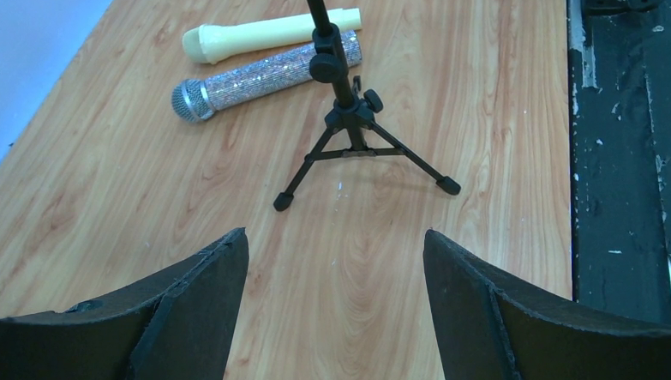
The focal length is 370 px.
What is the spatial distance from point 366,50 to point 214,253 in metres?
0.404

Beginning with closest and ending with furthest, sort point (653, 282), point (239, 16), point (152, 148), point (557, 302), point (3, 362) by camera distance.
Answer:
point (3, 362), point (557, 302), point (653, 282), point (152, 148), point (239, 16)

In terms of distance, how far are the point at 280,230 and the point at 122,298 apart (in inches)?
11.58

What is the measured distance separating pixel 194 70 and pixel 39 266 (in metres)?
0.304

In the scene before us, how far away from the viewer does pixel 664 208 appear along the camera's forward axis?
11.65 inches

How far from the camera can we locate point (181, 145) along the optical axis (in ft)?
1.494

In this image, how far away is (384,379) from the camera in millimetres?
291

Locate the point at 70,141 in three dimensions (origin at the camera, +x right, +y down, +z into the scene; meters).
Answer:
(-0.360, -0.065, 0.502)

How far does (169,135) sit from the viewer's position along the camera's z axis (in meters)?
0.467

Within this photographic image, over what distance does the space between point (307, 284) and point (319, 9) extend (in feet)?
0.748

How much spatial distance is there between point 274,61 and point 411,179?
8.30 inches

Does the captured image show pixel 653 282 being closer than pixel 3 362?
No

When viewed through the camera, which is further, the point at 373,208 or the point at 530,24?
the point at 530,24

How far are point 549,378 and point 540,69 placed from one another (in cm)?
40.8

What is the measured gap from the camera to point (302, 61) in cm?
42.6

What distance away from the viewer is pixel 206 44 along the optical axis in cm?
47.2

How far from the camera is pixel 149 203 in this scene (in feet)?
1.393

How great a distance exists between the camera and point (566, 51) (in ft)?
1.293

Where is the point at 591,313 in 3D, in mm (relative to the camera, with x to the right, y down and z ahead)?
(53, 26, 75)

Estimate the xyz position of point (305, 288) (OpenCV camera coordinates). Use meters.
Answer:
(-0.027, 0.090, 0.339)

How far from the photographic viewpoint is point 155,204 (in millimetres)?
422

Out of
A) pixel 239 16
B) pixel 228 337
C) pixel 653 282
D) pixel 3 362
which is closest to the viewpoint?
pixel 3 362

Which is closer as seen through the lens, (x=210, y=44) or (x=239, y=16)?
(x=210, y=44)
